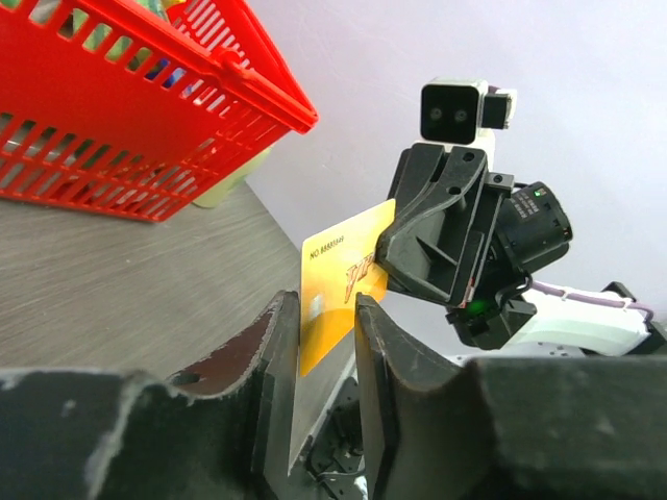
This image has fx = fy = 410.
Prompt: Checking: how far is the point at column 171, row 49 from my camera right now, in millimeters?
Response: about 288 mm

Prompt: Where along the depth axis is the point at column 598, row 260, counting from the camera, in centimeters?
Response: about 67.7 cm

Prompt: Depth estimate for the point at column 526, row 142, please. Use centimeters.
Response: about 66.7 cm

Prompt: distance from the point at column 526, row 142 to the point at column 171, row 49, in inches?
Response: about 22.7 in

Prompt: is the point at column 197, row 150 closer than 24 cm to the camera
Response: no

